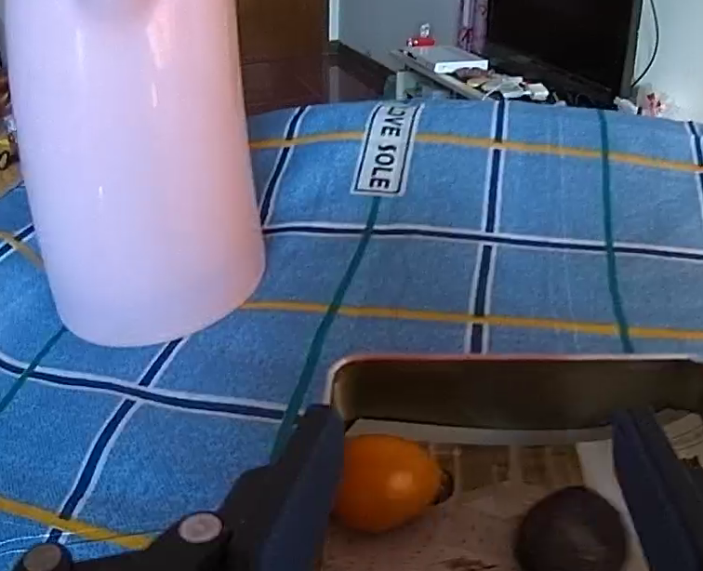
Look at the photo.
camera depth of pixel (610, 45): 141.8 cm
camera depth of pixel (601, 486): 19.6 cm
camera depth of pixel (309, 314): 30.3 cm
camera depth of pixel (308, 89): 348.6 cm
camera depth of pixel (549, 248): 33.8 cm
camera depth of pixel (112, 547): 18.5 cm
